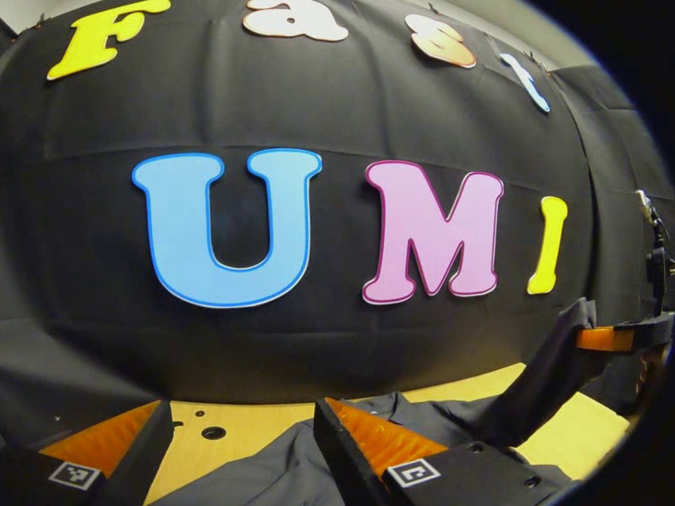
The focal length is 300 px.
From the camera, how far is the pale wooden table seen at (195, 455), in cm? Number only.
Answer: 40.3
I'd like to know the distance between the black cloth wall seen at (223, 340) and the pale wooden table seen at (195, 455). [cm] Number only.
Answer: 29.1
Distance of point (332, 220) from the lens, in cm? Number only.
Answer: 55.2
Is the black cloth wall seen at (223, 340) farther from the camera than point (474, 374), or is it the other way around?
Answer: point (474, 374)
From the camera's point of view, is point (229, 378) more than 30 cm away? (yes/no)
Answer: yes
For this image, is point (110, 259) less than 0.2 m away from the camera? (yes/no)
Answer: no
